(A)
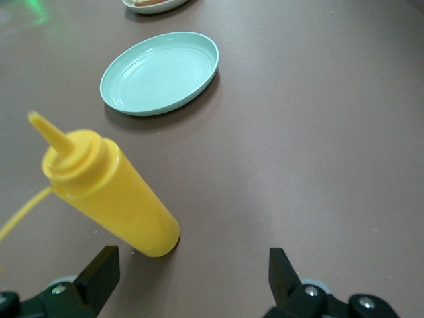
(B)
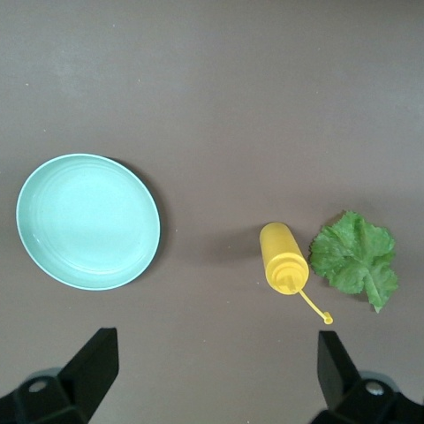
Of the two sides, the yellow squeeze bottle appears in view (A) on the left.
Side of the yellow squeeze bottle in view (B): right.
